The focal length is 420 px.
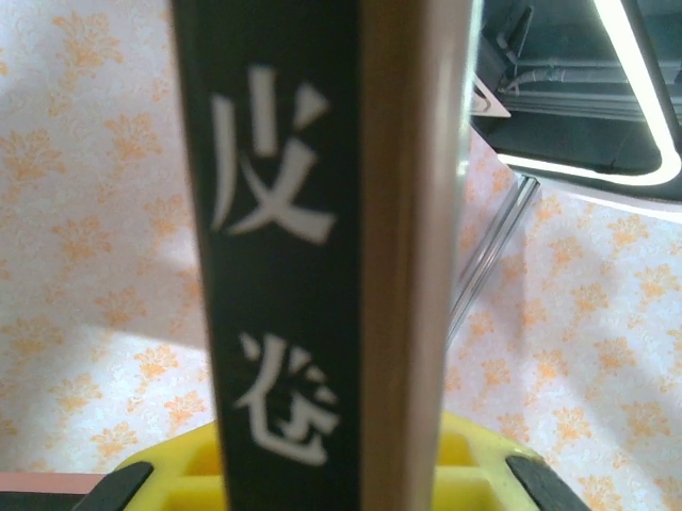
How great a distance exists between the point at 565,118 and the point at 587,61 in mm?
727

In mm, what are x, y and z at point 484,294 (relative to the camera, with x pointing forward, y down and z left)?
(802, 73, -285)

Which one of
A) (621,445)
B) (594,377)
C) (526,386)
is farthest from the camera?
(526,386)

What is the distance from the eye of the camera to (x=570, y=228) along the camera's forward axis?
72.3 centimetres

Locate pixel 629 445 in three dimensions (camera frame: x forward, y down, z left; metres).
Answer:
(0.571, 0.260, -0.404)

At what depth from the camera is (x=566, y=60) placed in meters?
2.614

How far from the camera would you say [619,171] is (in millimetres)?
2811

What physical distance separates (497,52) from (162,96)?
304.5 cm

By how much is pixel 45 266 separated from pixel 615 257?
2.561 ft

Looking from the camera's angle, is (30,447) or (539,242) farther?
(539,242)

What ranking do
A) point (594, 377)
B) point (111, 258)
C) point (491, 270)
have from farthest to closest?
point (491, 270) → point (594, 377) → point (111, 258)

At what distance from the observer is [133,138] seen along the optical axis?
0.441m

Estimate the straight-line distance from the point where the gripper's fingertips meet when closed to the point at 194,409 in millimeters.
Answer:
582

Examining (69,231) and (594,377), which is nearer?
(69,231)

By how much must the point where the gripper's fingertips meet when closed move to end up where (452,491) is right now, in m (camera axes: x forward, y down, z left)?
(-0.036, -0.002, -0.015)

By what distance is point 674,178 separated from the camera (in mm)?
2548

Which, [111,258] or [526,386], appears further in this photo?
[526,386]

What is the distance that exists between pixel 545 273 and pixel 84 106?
71.5 cm

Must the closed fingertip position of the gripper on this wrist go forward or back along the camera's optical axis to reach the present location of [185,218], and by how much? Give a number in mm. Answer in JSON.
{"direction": "forward", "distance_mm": 407}

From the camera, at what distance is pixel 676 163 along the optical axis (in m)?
2.386

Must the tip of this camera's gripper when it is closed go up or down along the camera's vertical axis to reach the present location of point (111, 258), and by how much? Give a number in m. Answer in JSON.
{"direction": "up", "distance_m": 0.033}

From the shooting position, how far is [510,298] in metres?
0.762

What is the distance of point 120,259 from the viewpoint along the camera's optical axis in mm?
477

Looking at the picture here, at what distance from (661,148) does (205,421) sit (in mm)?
2780

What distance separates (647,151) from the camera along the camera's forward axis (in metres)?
2.724

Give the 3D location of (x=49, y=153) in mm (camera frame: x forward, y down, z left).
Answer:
(407, -101, 281)

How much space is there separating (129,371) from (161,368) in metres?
0.039
